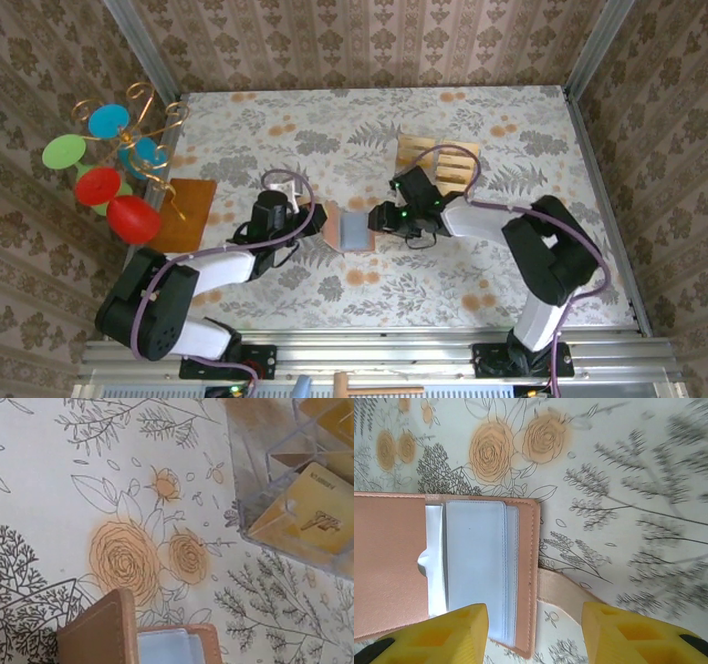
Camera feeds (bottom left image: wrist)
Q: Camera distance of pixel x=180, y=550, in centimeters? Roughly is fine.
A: About 23 cm from the camera.
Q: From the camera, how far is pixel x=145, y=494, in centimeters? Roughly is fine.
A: About 23 cm from the camera.
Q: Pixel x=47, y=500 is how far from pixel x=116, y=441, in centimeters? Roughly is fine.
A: I get 6 cm.
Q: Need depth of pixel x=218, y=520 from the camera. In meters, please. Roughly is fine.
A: Around 0.26 m.
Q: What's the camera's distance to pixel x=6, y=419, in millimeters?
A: Roughly 181 mm.
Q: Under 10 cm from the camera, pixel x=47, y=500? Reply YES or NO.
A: NO.
